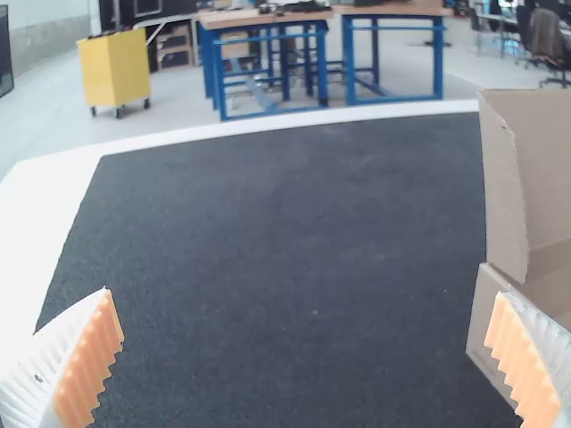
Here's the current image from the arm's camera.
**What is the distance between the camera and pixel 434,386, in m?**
0.314

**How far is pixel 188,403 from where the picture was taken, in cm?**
31.5

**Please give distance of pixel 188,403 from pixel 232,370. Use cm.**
4.3

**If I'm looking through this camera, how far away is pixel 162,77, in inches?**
147.4

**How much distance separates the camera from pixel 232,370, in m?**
0.342

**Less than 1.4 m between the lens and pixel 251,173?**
Yes

